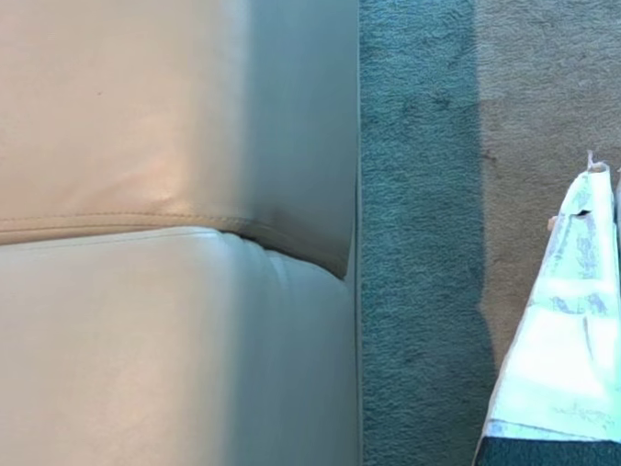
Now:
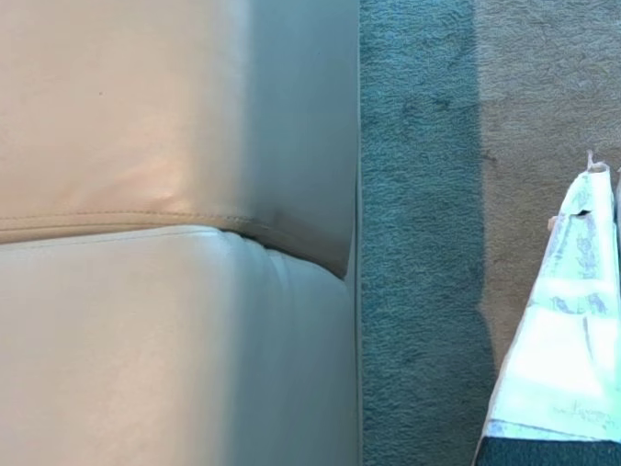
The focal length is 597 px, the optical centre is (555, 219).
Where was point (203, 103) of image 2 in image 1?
[202, 104]
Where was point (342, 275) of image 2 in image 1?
[341, 275]
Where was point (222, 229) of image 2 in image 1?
[221, 230]
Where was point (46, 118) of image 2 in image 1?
[44, 118]
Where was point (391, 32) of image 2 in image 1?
[391, 31]
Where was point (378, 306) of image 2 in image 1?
[378, 306]
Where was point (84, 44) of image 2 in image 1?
[82, 45]
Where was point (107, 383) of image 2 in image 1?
[106, 385]
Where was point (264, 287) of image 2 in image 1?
[263, 287]
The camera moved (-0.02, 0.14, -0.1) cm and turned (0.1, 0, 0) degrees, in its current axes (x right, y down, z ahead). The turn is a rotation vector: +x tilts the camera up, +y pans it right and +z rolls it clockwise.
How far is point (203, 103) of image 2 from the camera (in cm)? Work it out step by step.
Same point in image 1: (202, 104)
Lens distortion: small
Corrected for the turn = (202, 104) rotated by (-0.1, 0, 0) degrees = (202, 105)
Shift in y = 105 - 103 = 2 px, too small to triangulate
Estimated depth ≈ 38.5 cm
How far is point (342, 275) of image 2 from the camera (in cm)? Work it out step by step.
Same point in image 1: (341, 275)
Lens distortion: small
Corrected for the turn = (341, 275) rotated by (-0.1, 0, 0) degrees = (341, 276)
Shift in x = 341 - 342 = -1 px, too small to triangulate
Estimated depth ≈ 57.1 cm
